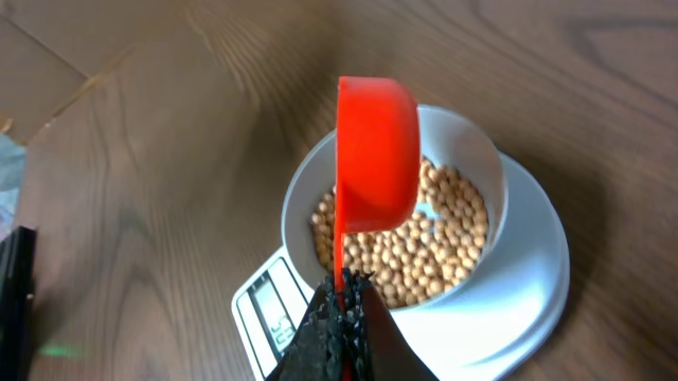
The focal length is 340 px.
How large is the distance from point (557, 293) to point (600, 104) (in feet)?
0.493

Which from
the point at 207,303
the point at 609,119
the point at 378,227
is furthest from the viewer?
the point at 207,303

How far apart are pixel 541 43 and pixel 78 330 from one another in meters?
0.533

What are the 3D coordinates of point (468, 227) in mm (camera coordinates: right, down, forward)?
(73, 21, 187)

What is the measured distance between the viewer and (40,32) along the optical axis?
0.678m

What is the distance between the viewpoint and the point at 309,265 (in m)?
0.188

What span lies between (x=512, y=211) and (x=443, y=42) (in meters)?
0.219

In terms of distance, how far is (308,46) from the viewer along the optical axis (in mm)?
445

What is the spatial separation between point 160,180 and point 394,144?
0.406 metres

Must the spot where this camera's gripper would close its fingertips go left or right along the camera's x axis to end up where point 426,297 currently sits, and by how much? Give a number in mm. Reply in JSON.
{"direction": "right", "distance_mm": 48}

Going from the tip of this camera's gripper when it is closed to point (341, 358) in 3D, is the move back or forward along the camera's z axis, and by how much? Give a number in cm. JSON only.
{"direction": "back", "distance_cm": 3.1}

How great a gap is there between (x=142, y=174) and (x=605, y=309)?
0.508m

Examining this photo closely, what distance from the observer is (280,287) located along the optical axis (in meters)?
0.256

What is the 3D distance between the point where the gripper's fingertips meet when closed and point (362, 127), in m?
0.060

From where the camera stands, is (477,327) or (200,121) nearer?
(477,327)

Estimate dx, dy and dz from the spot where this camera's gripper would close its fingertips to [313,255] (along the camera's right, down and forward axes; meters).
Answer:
(-0.013, 0.004, 0.103)

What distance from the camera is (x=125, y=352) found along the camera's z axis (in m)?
0.318

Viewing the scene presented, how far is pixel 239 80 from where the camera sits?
0.478 meters

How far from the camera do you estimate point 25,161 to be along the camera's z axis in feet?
2.309

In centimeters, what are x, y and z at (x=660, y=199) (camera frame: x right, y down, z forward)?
(18.8, 0.6, 19.7)

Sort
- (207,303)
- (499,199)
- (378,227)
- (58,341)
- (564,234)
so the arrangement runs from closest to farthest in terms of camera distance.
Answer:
(378,227) → (499,199) → (564,234) → (207,303) → (58,341)

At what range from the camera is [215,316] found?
29.4cm

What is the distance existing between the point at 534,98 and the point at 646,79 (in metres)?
0.067

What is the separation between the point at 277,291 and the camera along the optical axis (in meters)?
0.256

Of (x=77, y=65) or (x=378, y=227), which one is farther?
(x=77, y=65)

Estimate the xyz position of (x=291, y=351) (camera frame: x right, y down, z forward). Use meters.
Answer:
(-0.008, 0.032, 0.066)

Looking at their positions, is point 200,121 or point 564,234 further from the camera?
point 200,121
